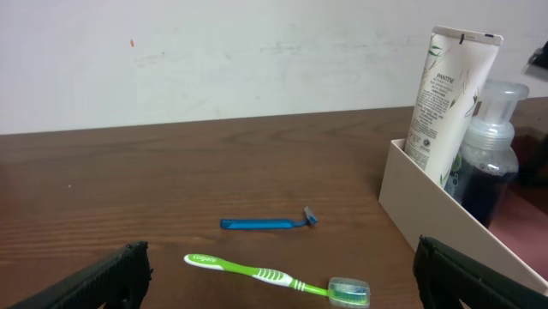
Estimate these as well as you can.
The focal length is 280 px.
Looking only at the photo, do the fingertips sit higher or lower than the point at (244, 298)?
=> higher
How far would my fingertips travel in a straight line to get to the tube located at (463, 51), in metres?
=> 0.246
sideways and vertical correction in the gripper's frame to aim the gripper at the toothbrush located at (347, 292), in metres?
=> right 0.064 / down 0.146
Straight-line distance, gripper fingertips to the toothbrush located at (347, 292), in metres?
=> 0.187
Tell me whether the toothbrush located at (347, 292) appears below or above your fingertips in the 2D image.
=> below
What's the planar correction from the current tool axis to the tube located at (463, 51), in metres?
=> right 0.161 / up 0.048
